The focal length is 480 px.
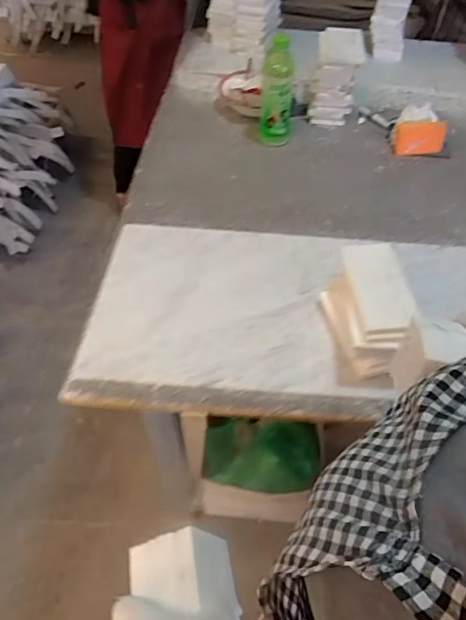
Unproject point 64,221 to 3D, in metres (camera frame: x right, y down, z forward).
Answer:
(-0.704, -0.371, 2.056)

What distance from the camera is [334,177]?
38.18 inches

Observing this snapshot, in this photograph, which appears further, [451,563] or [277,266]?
[277,266]

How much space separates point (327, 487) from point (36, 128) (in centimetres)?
218.0

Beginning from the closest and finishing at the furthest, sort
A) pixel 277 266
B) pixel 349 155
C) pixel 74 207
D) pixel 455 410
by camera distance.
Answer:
pixel 455 410 < pixel 277 266 < pixel 349 155 < pixel 74 207

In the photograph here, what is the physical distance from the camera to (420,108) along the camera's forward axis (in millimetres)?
1037

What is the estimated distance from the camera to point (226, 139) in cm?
103.4

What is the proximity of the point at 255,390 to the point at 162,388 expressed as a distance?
0.122 meters

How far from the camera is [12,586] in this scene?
4.019 ft

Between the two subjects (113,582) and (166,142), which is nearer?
(166,142)

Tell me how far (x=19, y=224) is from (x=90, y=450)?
93.7cm

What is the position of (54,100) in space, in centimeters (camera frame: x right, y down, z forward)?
(-82.6, -97.3, 226.3)

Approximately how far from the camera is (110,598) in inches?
47.85

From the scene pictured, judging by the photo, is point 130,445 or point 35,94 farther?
point 35,94

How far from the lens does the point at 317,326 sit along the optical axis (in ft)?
2.285

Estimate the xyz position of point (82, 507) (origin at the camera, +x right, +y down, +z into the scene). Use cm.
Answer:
(-40.7, 53.5, 135.0)

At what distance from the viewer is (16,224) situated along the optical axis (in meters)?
1.843

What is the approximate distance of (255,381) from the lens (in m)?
0.645

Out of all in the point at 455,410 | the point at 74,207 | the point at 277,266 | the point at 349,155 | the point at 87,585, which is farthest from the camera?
the point at 74,207

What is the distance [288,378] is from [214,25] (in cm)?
104.1

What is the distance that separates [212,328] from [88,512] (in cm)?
90.6

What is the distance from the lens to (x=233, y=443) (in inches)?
43.25

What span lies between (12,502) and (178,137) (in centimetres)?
104.1
